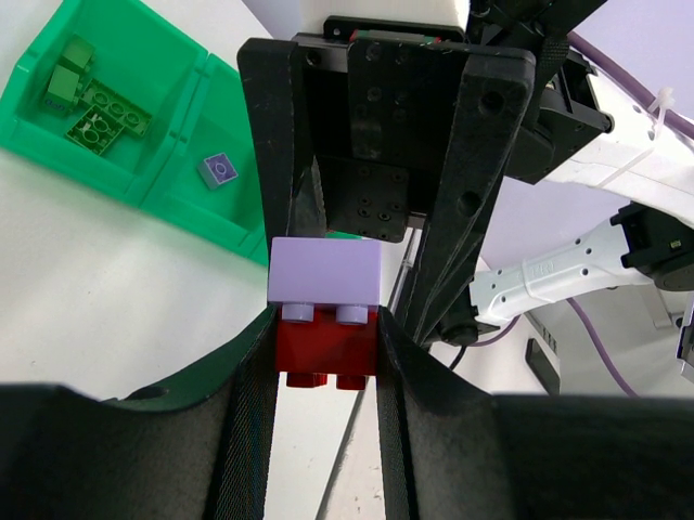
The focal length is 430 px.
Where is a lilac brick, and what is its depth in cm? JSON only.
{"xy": [319, 271], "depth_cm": 12.1}
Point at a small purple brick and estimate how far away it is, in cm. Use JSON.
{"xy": [215, 170], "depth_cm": 47.1}
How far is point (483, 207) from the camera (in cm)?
14.6
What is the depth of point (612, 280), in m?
0.433
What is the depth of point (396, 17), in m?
0.140
